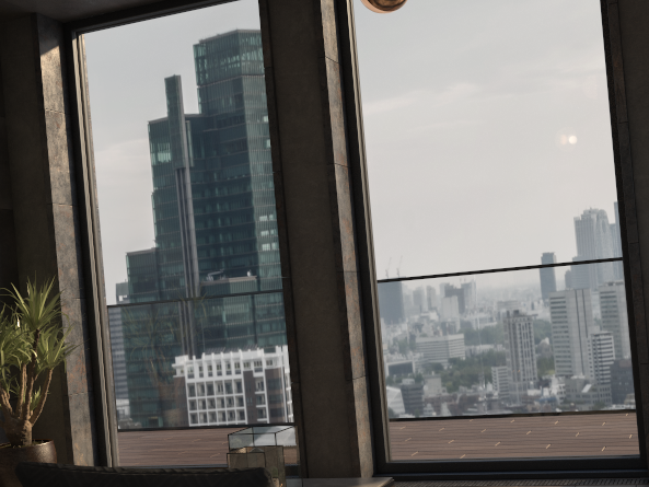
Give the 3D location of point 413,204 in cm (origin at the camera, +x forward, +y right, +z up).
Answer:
(552, 51, 22)

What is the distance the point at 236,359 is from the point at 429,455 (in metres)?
1.33

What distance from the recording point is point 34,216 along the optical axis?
6.21 m

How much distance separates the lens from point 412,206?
18.1 feet

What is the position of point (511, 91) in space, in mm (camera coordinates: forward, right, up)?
(5318, 1027, 832)

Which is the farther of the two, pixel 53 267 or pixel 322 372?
pixel 53 267

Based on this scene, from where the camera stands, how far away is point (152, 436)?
615 centimetres

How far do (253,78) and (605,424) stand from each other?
9.46ft

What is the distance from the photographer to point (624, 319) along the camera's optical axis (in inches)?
199

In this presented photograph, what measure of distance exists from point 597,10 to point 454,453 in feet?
8.31

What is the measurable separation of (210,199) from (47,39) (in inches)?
58.3

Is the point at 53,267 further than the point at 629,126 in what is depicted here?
Yes

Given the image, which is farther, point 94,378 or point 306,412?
point 94,378

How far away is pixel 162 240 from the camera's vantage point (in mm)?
6158

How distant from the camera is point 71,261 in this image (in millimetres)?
6232

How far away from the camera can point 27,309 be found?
5359 mm

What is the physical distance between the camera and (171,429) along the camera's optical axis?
610cm

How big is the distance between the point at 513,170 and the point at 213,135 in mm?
1886

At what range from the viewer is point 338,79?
220 inches

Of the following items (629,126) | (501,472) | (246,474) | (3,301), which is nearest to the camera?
(246,474)

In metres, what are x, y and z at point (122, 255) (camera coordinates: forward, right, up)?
(6.27, -1.30, -0.08)

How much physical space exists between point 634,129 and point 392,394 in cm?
198

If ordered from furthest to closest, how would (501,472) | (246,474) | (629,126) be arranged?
(501,472) → (629,126) → (246,474)
